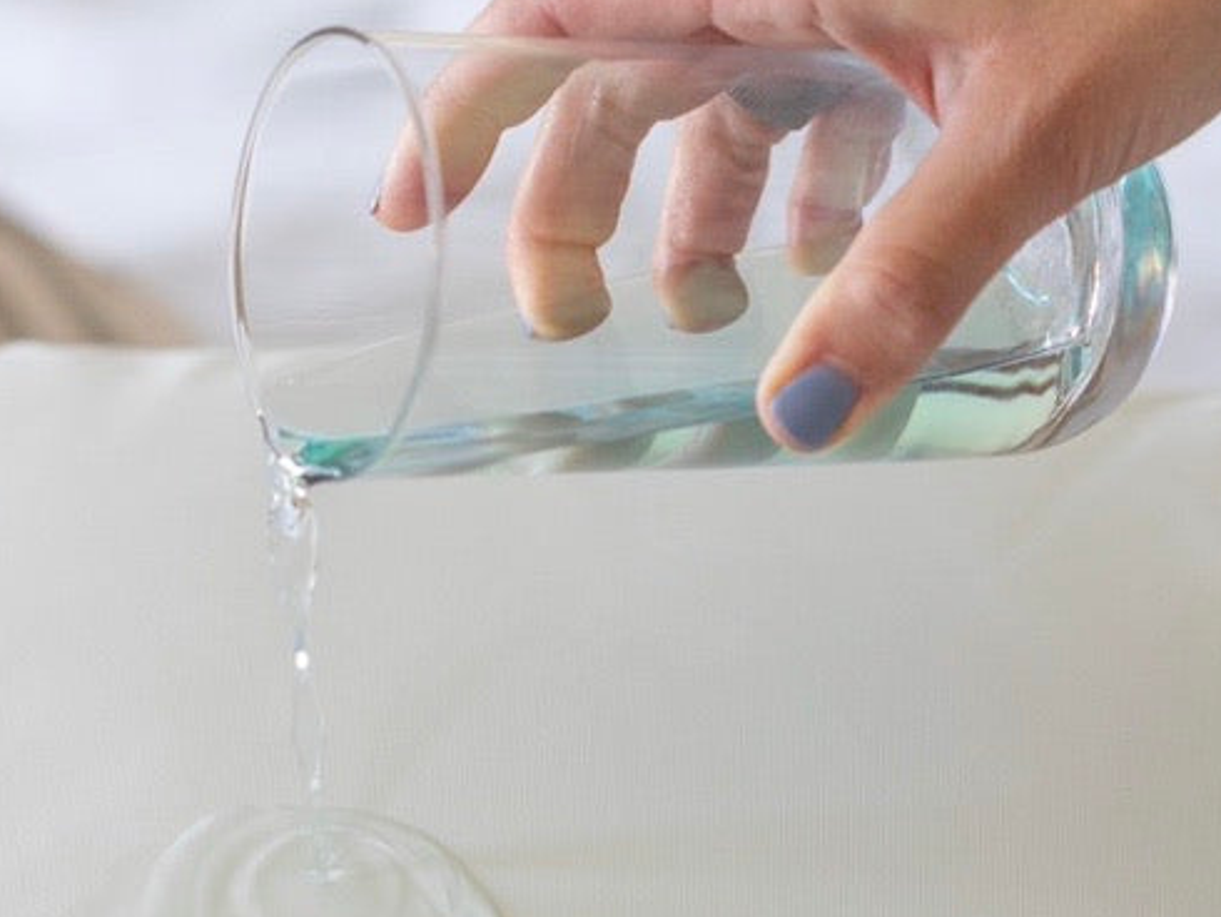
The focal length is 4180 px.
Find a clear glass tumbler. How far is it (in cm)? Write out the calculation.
Pixel: (624, 262)
Edge pixels: (232, 235), (1162, 300)
Apparent size = √((1162 - 232)² + (300 - 235)²) = 932 px
Actual size ≈ 14.0 cm
Distance from the camera = focal length · actual size / apparent size = 4180 · 14.0 / 932 = 62.8 cm
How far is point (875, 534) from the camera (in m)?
0.720
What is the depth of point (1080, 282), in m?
0.671
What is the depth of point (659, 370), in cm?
62.5
